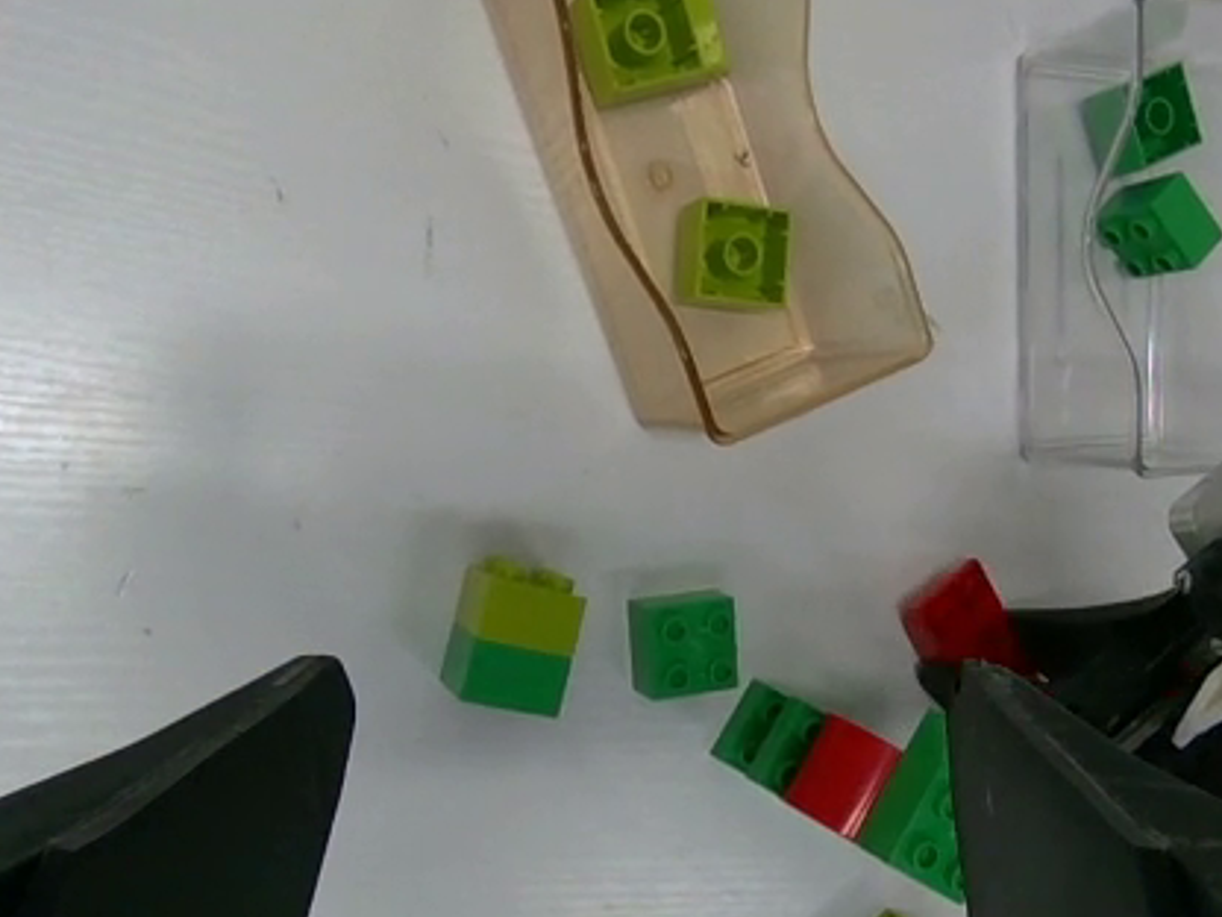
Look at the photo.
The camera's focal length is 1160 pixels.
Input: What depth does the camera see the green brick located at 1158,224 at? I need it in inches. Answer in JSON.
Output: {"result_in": 16.7}
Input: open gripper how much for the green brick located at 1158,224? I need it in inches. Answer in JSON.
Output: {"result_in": 1.4}
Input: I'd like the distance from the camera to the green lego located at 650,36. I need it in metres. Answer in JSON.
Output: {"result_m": 0.355}
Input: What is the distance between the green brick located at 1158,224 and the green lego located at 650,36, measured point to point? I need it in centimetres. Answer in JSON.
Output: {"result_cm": 20.2}
